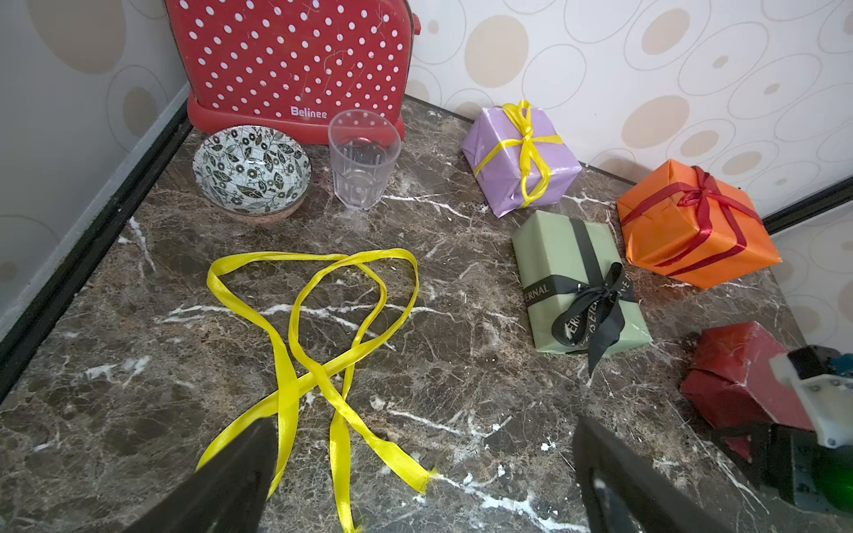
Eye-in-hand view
left-right and up-down from the gripper's centerline to the red white-dotted toaster: Left: 13.7 centimeters / up: 13.3 centimeters.
lateral gap from the jaws to the olive green box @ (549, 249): Right: 16.7 centimeters.
the black ribbon left or right of hand: Right.
camera depth of the black ribbon: 36.3 centimeters.
